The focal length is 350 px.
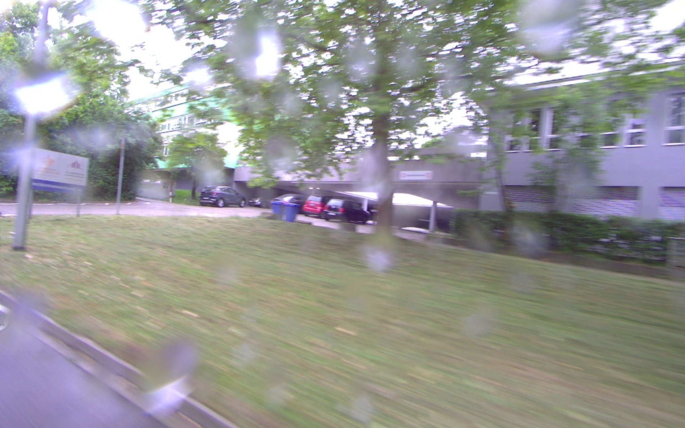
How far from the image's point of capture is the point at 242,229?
12616mm

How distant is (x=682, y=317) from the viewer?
5929 millimetres

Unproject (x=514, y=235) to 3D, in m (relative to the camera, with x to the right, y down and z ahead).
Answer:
(7.26, 0.51, 14.99)

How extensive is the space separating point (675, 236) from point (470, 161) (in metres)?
7.41

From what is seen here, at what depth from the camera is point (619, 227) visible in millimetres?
12839

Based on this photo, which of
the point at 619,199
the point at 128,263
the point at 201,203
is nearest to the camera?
the point at 128,263

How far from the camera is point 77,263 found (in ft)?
19.5

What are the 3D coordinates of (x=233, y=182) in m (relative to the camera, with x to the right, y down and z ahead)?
(-10.15, -3.64, 32.47)

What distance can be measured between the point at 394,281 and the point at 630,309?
4064mm

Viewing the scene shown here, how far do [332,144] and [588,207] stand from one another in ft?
37.9

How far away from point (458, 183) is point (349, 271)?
46.2ft

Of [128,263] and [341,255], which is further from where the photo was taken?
[341,255]

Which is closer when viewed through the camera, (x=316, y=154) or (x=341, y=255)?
(x=341, y=255)

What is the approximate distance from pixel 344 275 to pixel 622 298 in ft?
17.6

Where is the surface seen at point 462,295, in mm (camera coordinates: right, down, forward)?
(2030, 1192, 6047)

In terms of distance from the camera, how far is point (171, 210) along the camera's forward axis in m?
20.6

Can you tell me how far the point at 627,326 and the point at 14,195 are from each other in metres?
23.9

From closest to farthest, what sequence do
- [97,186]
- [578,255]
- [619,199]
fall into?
[578,255] → [619,199] → [97,186]

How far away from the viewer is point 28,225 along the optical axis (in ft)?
32.9

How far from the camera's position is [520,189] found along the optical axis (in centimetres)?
1727

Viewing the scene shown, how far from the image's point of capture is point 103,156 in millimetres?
19580

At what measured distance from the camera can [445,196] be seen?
2566 centimetres

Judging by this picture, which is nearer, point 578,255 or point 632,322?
point 632,322
